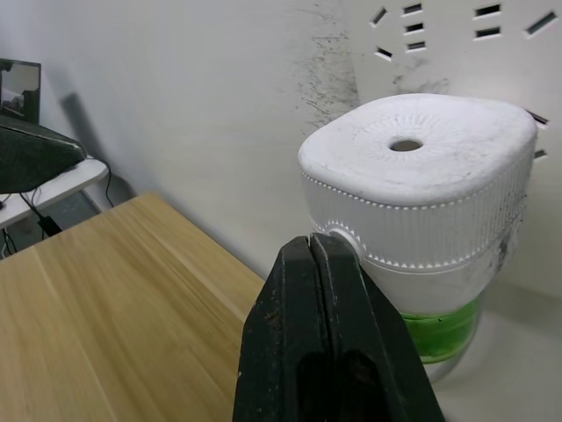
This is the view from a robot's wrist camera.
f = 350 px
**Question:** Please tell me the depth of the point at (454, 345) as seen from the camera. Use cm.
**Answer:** 11.2 cm

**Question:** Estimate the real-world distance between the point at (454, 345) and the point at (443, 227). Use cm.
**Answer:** 5.9 cm

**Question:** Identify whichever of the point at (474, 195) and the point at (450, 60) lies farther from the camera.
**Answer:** the point at (450, 60)

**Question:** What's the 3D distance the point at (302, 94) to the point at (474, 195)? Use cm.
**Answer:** 16.0 cm

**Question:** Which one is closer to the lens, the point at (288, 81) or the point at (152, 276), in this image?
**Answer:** the point at (288, 81)

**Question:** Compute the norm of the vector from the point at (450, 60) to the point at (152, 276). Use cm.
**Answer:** 41.6 cm

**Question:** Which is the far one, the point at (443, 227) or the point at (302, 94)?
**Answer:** the point at (302, 94)

